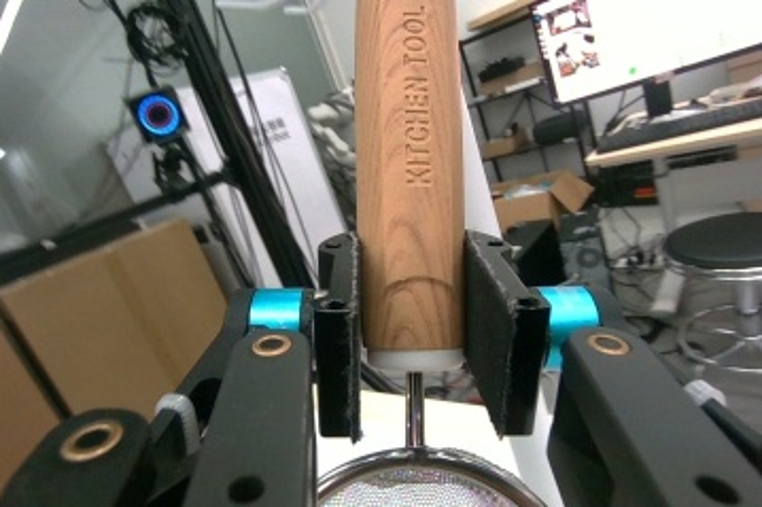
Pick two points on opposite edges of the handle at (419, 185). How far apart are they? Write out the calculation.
Real span ≈ 2.3 cm
Endpoints: (357, 185), (461, 185)
Apparent span = 461 − 357 = 104 px
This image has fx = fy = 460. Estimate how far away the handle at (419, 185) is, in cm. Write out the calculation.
Depth = focal length × real span ÷ apparent span = 460 × 2.3 ÷ 104 = 10.2 cm
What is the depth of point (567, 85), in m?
1.510
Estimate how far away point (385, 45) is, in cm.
10.1
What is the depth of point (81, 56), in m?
2.202
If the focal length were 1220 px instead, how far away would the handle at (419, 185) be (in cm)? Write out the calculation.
Depth = focal length × real span ÷ apparent span = 1220 × 2.3 ÷ 104 = 27.0 cm
